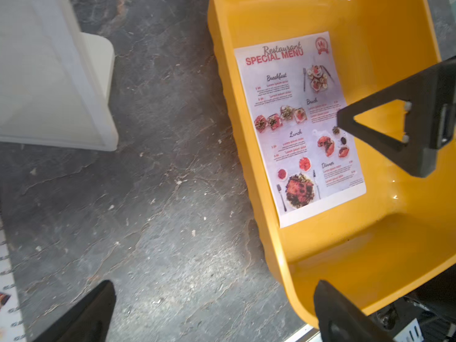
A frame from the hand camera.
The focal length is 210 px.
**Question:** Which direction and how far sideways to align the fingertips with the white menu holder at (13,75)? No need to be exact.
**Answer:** 11 cm left.

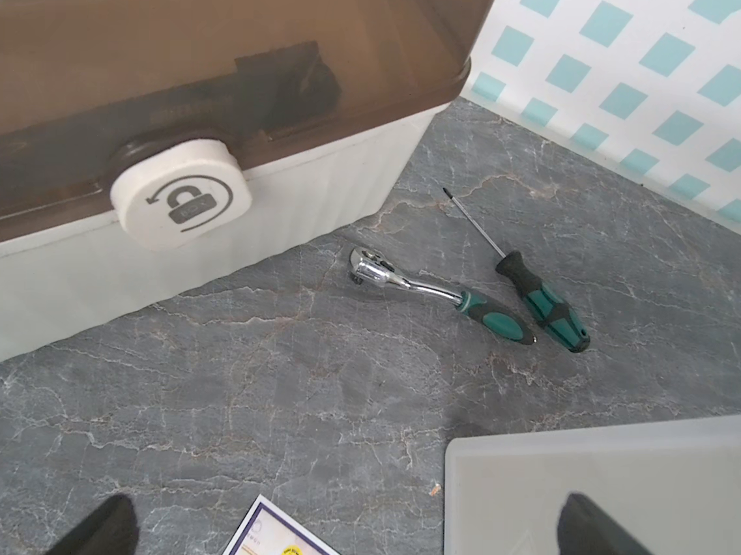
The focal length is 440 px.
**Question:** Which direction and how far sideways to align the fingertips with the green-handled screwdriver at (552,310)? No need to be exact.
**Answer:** 16 cm right.

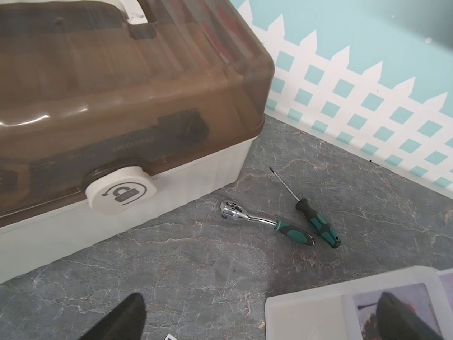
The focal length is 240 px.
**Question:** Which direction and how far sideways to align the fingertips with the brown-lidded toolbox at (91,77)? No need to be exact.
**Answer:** 11 cm left.

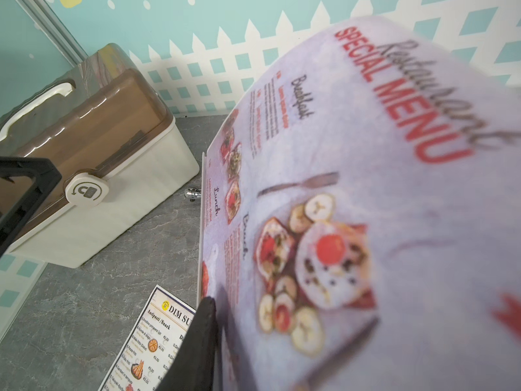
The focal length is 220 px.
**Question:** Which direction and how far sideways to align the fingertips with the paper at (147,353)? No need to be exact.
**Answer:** 12 cm left.

